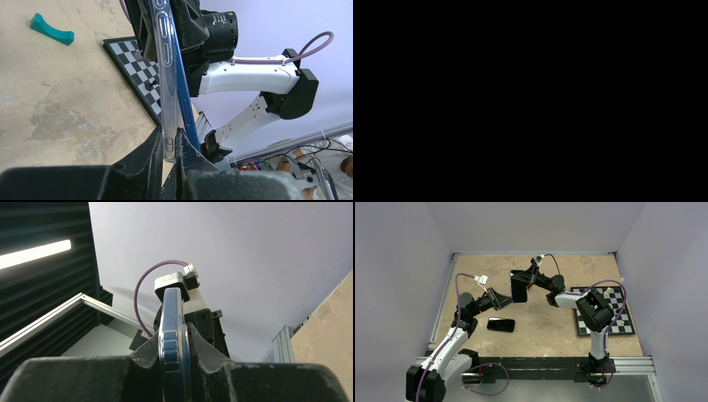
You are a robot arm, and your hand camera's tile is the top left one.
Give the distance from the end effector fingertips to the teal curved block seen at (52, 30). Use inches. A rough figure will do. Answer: 16 in
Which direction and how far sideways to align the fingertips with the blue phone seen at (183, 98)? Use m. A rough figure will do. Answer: Right 0.01 m
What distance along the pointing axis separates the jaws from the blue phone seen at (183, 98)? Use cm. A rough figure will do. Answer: 1 cm
